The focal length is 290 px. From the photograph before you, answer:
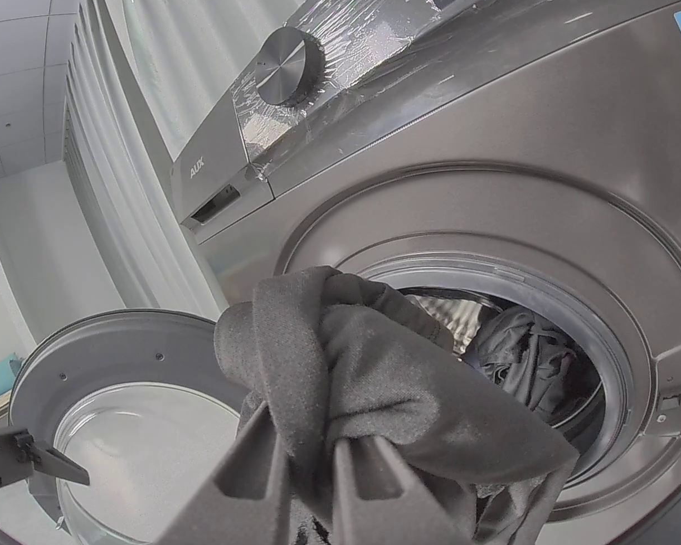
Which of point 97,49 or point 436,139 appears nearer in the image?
point 436,139

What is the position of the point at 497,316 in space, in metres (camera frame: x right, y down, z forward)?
(0.247, 0.072, 0.434)

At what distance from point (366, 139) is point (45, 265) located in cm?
426.0

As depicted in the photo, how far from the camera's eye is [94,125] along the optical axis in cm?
139.0

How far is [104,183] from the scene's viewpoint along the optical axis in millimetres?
1643

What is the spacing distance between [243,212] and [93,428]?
12.88 inches

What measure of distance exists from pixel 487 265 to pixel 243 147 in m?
0.223

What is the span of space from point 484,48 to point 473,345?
50.8 cm

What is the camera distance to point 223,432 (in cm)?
32.5

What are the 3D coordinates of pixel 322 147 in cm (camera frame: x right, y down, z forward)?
(-1.2, -9.2, 20.2)

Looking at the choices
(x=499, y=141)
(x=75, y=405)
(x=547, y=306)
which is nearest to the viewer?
(x=499, y=141)

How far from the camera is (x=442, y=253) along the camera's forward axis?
20.7 centimetres

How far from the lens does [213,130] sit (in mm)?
264

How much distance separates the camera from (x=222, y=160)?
0.264 meters

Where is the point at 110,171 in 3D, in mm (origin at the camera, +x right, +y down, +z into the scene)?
(-1536, -647, 1499)

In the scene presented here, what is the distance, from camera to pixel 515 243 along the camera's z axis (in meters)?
0.176

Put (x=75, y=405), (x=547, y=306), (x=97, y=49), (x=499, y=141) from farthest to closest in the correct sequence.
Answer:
(x=97, y=49) > (x=75, y=405) > (x=547, y=306) > (x=499, y=141)

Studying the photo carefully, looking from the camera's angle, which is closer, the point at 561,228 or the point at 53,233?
the point at 561,228

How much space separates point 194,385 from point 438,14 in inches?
15.87

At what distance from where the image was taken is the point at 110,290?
2.996 meters

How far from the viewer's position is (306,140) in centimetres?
20.5

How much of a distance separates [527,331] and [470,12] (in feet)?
1.332

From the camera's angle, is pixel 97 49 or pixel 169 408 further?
pixel 97 49
